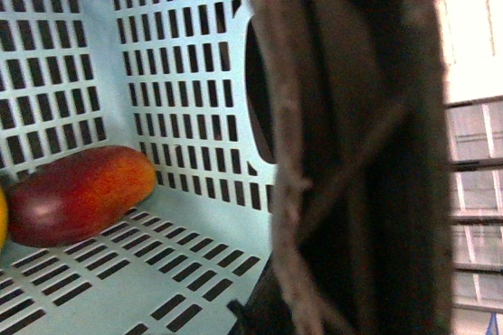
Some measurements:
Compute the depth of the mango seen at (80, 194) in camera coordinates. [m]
I'd say 0.278 meters.
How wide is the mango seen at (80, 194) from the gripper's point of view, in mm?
Around 68 millimeters across.
